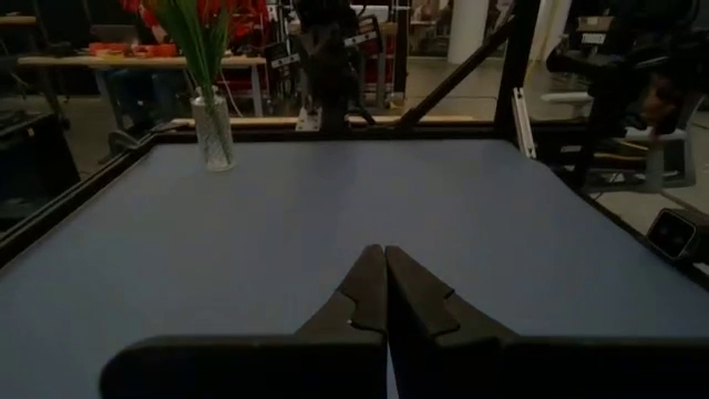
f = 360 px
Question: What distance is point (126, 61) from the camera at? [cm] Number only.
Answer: 261.8

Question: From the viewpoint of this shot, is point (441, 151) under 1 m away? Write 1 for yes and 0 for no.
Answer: 1

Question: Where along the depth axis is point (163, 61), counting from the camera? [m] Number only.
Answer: 2.640

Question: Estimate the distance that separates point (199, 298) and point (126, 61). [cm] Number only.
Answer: 297.5

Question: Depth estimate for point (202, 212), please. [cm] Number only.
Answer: 49.3

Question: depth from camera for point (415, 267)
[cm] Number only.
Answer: 8.9

